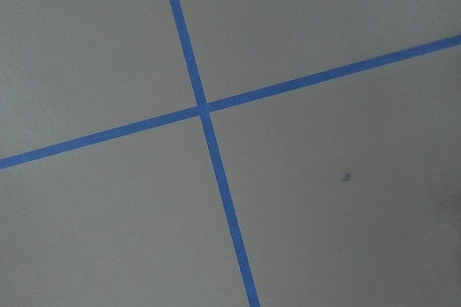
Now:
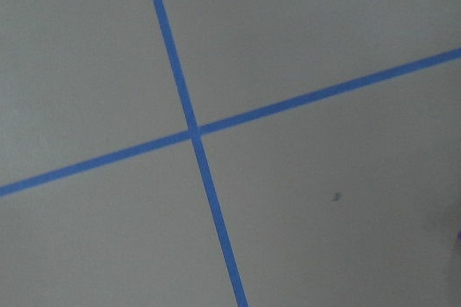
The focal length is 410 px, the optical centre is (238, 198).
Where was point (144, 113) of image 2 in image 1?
[153, 87]
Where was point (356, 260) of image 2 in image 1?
[365, 242]
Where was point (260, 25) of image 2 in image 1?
[273, 0]
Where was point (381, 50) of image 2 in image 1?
[395, 29]
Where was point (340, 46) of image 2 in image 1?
[354, 24]
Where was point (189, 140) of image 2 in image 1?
[198, 116]
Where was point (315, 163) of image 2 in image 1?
[325, 142]
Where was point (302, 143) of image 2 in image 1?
[313, 122]
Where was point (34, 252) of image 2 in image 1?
[38, 226]
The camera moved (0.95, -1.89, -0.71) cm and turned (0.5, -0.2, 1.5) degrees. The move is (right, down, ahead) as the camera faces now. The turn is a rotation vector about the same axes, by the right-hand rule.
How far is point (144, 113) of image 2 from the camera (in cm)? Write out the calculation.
In image 1: (153, 87)
Lens distortion: small
With the camera's turn undone = (153, 87) rotated by (-0.5, 0.2, -1.5) degrees = (152, 93)
Parallax in y = 93 - 113 = -20 px
Pixels from centre = 93 - 198 = -105 px
Depth = (focal length * move down - pixels from centre * move ahead) / parallax = (410 * (-1.89) - (-105) * (-0.71)) / (-20) = (-774.9 - 74.55) / (-20) = -849.45 / (-20) = 42.5 cm
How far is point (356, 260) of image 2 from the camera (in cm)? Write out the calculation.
In image 1: (365, 242)
Lens distortion: small
With the camera's turn undone = (365, 242) rotated by (-0.5, 0.2, -1.5) degrees = (368, 242)
Parallax in y = 242 - 260 = -18 px
Pixels from centre = 242 - 198 = 44 px
Depth = (focal length * move down - pixels from centre * move ahead) / parallax = (410 * (-1.89) - 44 * (-0.71)) / (-18) = (-774.9 - (-31.24)) / (-18) = -743.66 / (-18) = 41.3 cm
